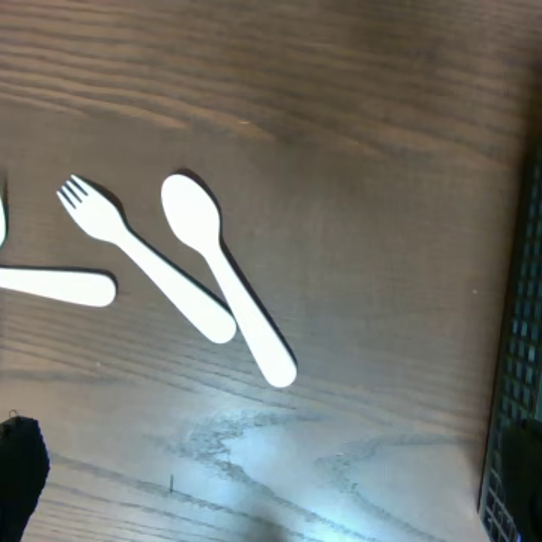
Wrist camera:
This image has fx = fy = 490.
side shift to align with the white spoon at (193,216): 1.9 inches to the left
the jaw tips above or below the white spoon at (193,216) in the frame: below
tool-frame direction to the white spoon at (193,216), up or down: down
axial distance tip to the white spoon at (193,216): 9.8 inches
